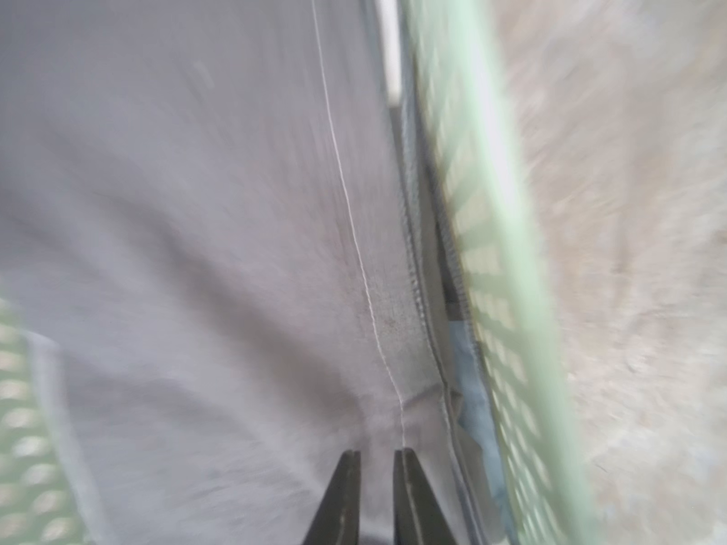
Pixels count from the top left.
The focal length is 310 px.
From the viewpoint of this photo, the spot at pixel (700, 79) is 130 mm away.
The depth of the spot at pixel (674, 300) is 135 mm.
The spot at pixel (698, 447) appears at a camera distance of 135 mm.
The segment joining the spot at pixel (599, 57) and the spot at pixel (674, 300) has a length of 111 mm.
